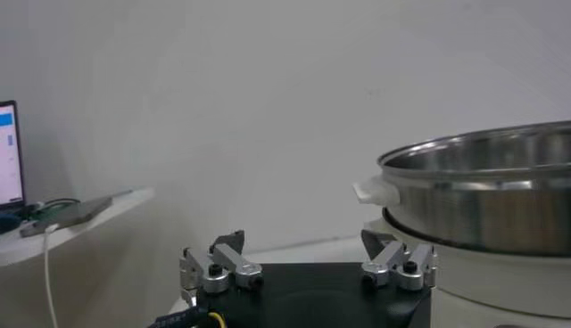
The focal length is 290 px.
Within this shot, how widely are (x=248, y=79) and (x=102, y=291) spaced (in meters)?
0.677

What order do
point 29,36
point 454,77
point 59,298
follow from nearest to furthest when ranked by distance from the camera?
1. point 454,77
2. point 29,36
3. point 59,298

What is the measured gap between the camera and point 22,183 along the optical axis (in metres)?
0.651

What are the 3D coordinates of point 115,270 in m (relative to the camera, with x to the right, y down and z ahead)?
(-0.455, 0.273, 0.764)

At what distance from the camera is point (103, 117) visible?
0.708 m

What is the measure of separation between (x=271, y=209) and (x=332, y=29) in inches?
17.13

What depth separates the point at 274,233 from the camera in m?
0.721

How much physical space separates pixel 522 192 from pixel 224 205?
0.602m

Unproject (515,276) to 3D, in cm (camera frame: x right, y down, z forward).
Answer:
(19.2, 9.3, 24.6)

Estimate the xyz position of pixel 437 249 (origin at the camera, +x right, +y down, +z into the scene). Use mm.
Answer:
(147, 81, 287)

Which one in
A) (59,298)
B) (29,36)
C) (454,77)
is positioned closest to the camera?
(454,77)

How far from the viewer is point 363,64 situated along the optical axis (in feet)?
2.137

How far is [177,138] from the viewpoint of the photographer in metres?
0.703

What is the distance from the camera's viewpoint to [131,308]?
2.554 feet

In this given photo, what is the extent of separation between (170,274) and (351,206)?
49.4 cm

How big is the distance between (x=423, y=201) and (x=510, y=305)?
112mm

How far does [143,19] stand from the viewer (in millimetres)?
669

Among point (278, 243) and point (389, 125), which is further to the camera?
point (278, 243)

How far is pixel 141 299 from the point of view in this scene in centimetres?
77.2

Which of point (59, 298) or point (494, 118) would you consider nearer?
point (494, 118)

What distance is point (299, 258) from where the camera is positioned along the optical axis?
64.6cm

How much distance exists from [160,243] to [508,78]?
902mm
